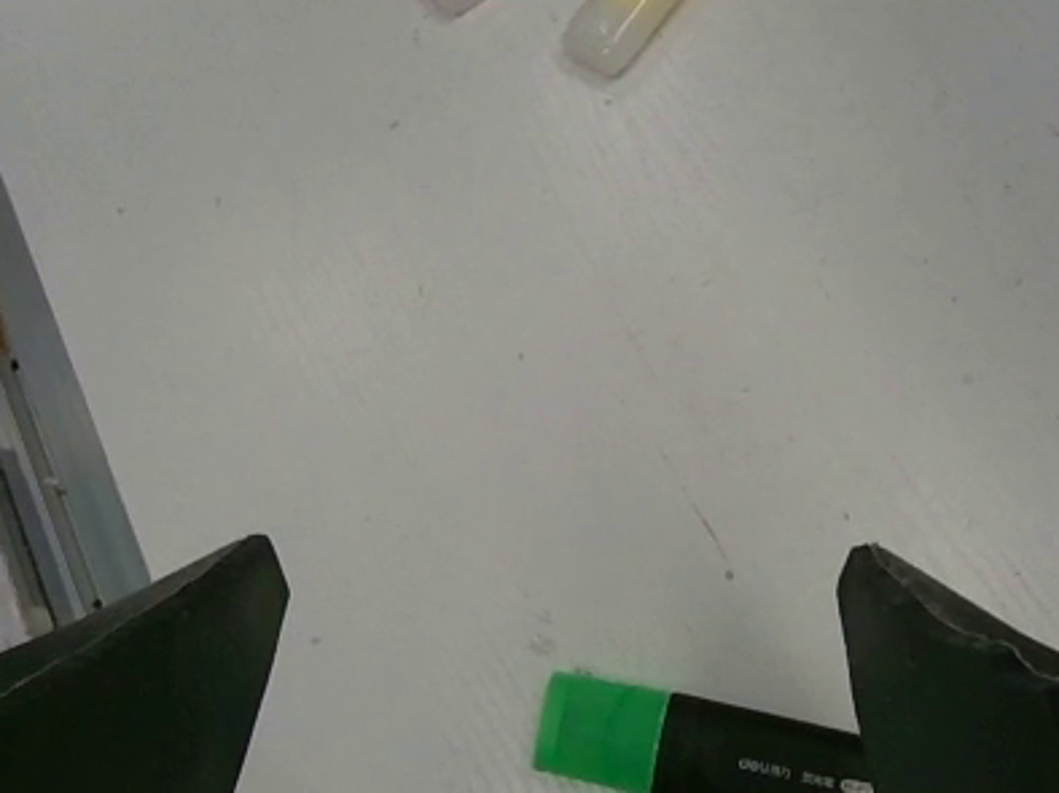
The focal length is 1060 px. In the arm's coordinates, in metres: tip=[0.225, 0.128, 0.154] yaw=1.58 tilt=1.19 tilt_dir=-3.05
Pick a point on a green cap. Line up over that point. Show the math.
Green cap: pixel (598, 735)
Where the gripper would land: (683, 665)
Offset right in the picture: about -0.020 m
Offset up in the picture: about -0.018 m
Picture right, in the arm's axes = (cos(yaw), sin(yaw)) = (cos(1.58), sin(1.58)) = (-0.009, 1.000)
Picture up, in the arm's axes = (-sin(yaw), cos(yaw)) = (-1.000, -0.009)
Move = offset right * picture right + offset up * picture up = -0.020 * (-0.009, 1.000) + (-0.018) * (-1.000, -0.009) = (0.018, -0.020) m
New position = tip + move = (0.225, 0.128) + (0.018, -0.020) = (0.243, 0.108) m
Distance to move = sqrt(0.018^2 + (-0.020)^2) = 0.027 m
Already lined up (within 0.02 m)? 0.027 >= 0.02, so no
